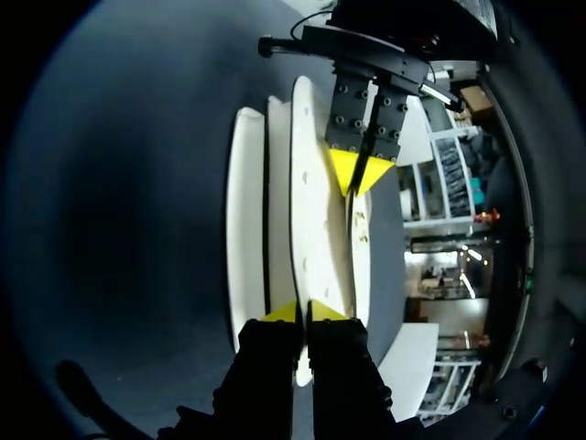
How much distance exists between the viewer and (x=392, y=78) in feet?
0.27

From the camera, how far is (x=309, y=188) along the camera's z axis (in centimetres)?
12.0

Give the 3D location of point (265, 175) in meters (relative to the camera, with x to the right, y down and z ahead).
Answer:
(-0.030, -0.042, 0.150)

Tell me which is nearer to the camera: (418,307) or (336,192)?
(336,192)

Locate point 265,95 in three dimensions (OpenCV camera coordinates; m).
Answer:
(-0.037, -0.132, 0.160)

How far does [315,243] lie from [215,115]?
120 millimetres

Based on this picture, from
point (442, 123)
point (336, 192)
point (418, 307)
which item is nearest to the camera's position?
point (336, 192)

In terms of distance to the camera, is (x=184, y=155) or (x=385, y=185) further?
(x=385, y=185)

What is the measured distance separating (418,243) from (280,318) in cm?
257.8

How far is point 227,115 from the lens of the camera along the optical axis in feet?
0.41

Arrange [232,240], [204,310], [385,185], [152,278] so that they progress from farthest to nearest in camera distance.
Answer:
[385,185], [232,240], [204,310], [152,278]

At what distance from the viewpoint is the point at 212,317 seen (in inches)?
4.24

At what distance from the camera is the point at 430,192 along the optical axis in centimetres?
217.8

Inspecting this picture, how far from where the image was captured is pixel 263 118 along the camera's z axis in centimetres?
15.2

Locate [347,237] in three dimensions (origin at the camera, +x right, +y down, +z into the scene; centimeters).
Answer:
(3.7, 0.8, 15.6)

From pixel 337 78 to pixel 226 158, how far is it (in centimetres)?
9.5

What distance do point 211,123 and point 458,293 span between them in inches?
158.16

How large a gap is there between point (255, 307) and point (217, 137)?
12.6 cm

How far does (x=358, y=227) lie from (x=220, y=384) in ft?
0.56

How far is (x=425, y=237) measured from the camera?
2.13 m

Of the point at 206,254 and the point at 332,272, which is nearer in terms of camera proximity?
the point at 206,254

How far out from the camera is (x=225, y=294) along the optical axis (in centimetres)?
11.8

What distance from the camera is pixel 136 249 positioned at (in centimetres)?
7.6
